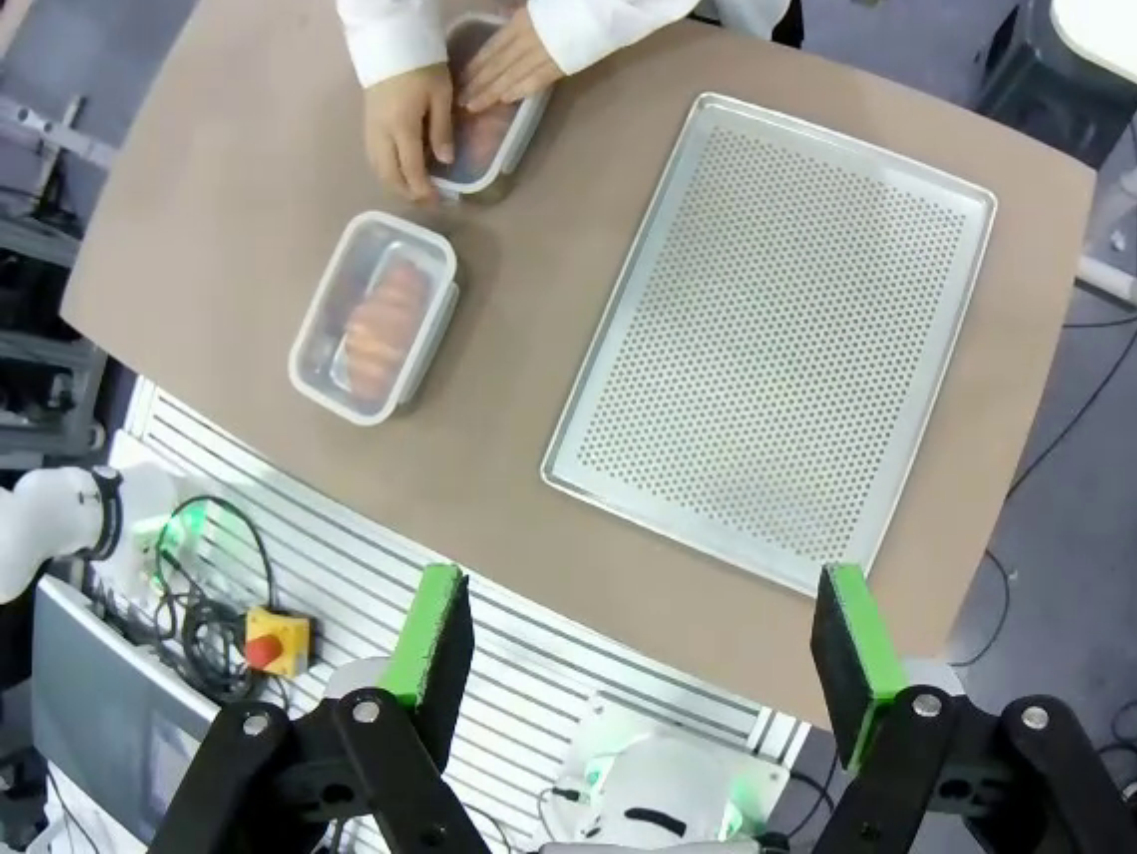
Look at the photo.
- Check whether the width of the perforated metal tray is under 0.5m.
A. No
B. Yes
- B
